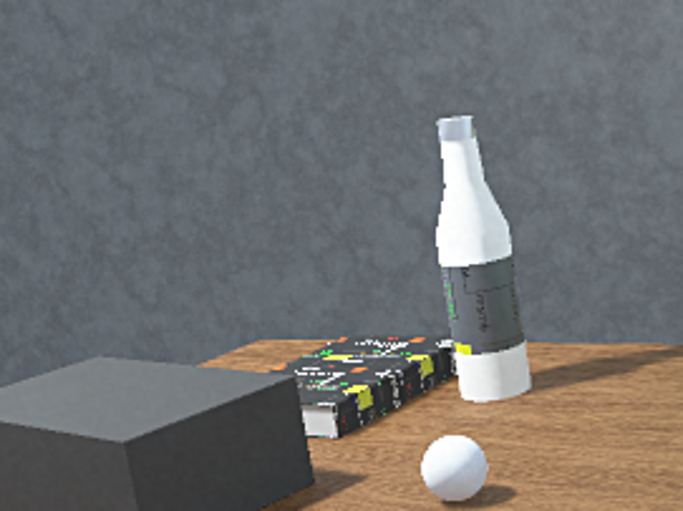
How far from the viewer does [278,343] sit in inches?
56.67

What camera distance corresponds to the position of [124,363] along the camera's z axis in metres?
1.076

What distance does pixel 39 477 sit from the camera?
93.7 cm

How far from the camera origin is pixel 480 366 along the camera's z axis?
3.534ft

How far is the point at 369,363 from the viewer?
1.160 metres
